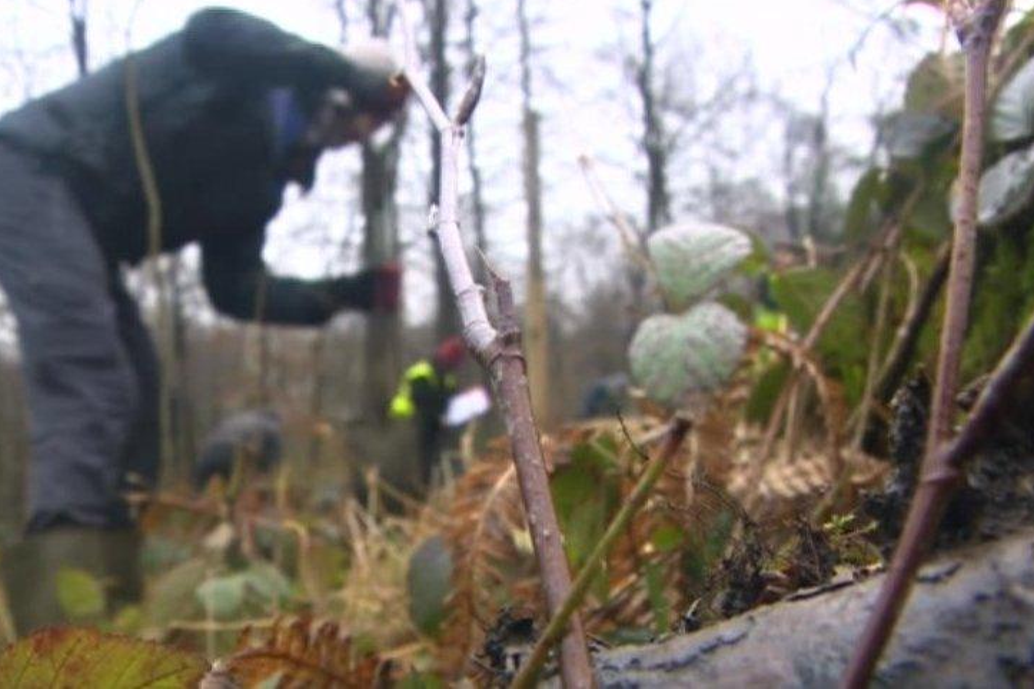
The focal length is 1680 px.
Q1. So how far away from us is the dark jacket in this picture? No need to be exact. Spell it out.
A1. Three hundred forty-seven centimetres

